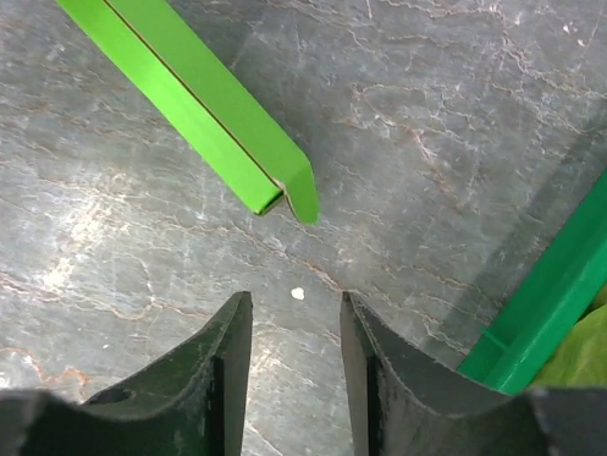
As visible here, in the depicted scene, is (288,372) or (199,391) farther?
(288,372)

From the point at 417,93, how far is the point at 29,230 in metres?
0.21

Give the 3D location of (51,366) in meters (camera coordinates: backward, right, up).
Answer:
(-0.259, -0.139, -0.077)

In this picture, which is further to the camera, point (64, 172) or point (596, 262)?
point (64, 172)

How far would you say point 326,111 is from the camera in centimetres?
24.7

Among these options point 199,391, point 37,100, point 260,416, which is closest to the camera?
point 199,391

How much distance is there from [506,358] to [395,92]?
139mm

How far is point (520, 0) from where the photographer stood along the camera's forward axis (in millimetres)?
242

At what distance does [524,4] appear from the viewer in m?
0.24

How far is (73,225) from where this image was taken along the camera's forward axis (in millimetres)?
251

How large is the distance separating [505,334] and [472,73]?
0.13 metres

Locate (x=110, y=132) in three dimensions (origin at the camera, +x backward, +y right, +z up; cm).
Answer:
(-24.6, -9.9, 4.9)

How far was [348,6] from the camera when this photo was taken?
241 millimetres

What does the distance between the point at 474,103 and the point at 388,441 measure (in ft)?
0.69

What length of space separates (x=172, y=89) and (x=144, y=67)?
1.3 centimetres

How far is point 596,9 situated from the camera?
9.57 inches

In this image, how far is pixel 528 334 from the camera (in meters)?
0.20

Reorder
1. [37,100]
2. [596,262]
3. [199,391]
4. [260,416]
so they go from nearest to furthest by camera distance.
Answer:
[199,391]
[596,262]
[37,100]
[260,416]

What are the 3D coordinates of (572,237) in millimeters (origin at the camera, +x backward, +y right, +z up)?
(-234, 132, -5)

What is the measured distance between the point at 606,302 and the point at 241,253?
0.17 meters

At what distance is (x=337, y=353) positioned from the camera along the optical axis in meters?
0.26

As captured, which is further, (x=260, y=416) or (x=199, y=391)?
(x=260, y=416)

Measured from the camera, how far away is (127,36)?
15.4 centimetres
